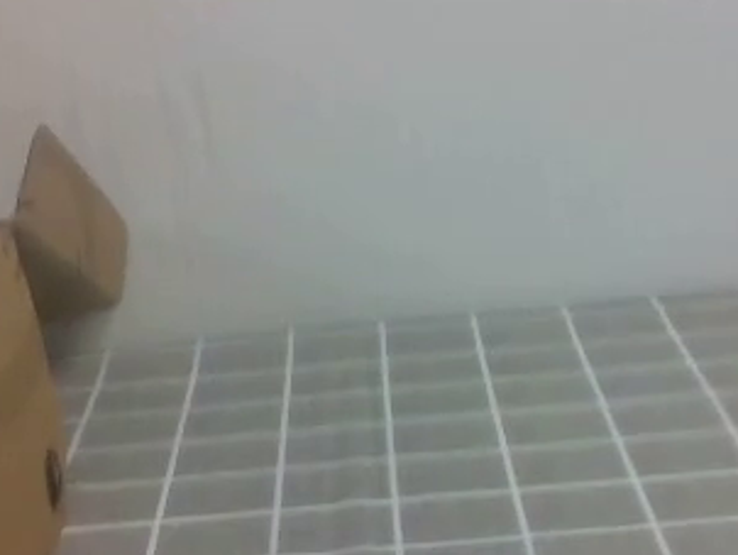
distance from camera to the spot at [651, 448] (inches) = 23.7
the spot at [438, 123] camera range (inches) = 29.5
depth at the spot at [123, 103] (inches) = 29.2
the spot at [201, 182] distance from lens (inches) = 29.8
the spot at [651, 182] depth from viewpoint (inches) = 30.0
